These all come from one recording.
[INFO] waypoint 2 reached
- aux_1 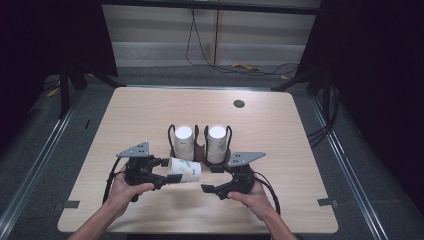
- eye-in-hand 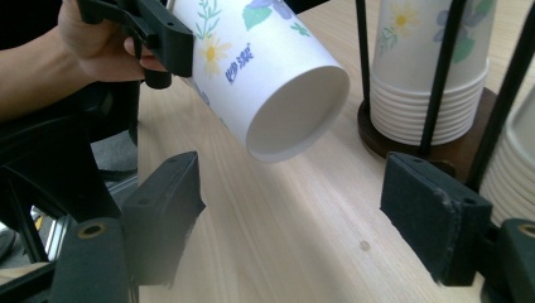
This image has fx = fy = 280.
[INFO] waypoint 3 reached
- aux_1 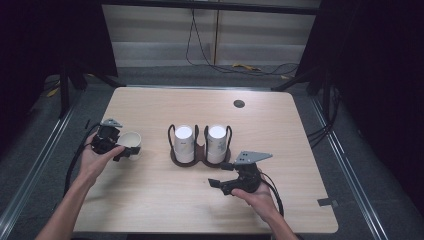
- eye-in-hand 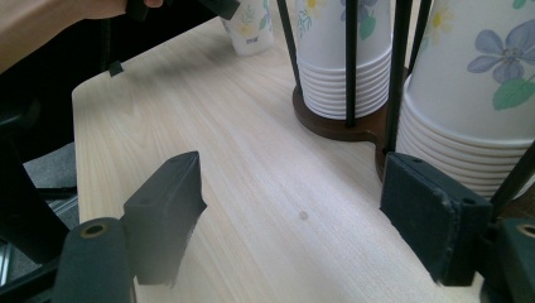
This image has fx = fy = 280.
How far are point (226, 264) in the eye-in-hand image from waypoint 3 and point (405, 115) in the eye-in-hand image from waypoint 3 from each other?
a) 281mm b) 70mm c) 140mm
c
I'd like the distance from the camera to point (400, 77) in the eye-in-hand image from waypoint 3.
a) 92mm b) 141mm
b
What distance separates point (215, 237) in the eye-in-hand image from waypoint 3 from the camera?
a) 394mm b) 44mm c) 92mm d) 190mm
d
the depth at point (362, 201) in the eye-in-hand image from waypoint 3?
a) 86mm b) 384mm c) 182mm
c
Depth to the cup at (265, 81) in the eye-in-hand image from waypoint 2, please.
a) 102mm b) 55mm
a
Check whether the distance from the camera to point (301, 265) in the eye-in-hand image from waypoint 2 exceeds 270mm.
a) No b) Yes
a
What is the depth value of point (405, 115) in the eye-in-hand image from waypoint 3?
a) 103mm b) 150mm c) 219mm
b
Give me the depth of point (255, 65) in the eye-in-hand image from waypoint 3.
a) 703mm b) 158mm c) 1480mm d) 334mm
d
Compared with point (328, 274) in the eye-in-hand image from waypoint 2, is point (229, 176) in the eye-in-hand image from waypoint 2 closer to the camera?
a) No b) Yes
a
